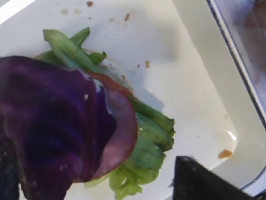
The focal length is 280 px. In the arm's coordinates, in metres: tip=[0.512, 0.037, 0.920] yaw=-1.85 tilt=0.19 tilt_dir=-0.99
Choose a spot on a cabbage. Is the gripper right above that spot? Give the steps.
Cabbage: at (49, 132)
Where the gripper would land: (89, 153)
Error right in the picture ≈ -0.020 m
Error up in the picture ≈ 0.013 m
Picture right, in the arm's axes = (cos(yaw), sin(yaw)) = (cos(-1.85), sin(-1.85)) = (-0.276, -0.961)
Picture up, in the arm's axes = (-sin(yaw), cos(yaw)) = (0.961, -0.276)
Move = error right * picture right + error up * picture up = -0.020 * (-0.276, -0.961) + 0.013 * (0.961, -0.276) = (0.018, 0.016) m
Goal = tip + move = (0.512, 0.037) + (0.018, 0.016) = (0.530, 0.053) m
Distance to move = sqrt(0.018^2 + 0.016^2) = 0.024 m
Lined up (within 0.02 m)? 0.024 >= 0.02, so no
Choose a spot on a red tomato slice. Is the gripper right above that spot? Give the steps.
Red tomato slice: at (119, 134)
Where the gripper would land: (89, 153)
Error right in the picture ≈ 0.017 m
Error up in the picture ≈ 0.009 m
Picture right, in the arm's axes = (cos(yaw), sin(yaw)) = (cos(-1.85), sin(-1.85)) = (-0.276, -0.961)
Picture up, in the arm's axes = (-sin(yaw), cos(yaw)) = (0.961, -0.276)
Move = error right * picture right + error up * picture up = 0.017 * (-0.276, -0.961) + 0.009 * (0.961, -0.276) = (0.004, -0.019) m
Goal = tip + move = (0.512, 0.037) + (0.004, -0.019) = (0.516, 0.018) m
Distance to move = sqrt(0.004^2 + (-0.019)^2) = 0.019 m
Lined up (within 0.02 m)? 0.019 < 0.02, so yes
